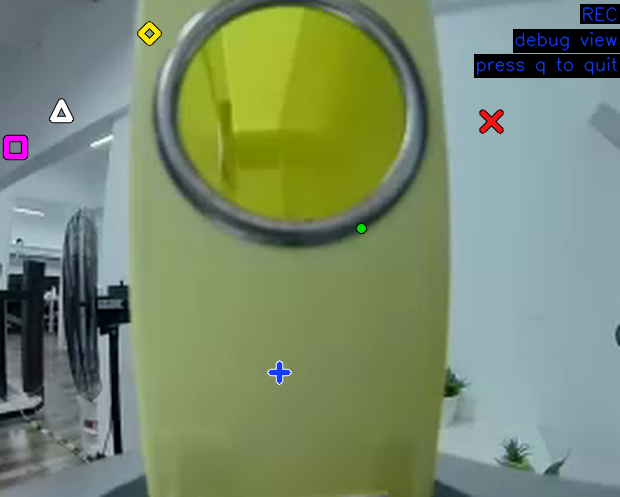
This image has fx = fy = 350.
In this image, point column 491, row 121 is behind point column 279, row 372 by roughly 0.96 metres.
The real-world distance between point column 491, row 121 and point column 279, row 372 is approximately 1.18 metres.
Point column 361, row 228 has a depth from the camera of 0.05 metres.
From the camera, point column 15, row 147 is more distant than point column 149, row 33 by 2.41 metres.
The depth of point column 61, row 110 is 2.11 metres.
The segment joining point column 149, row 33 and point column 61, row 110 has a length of 2.90 metres.
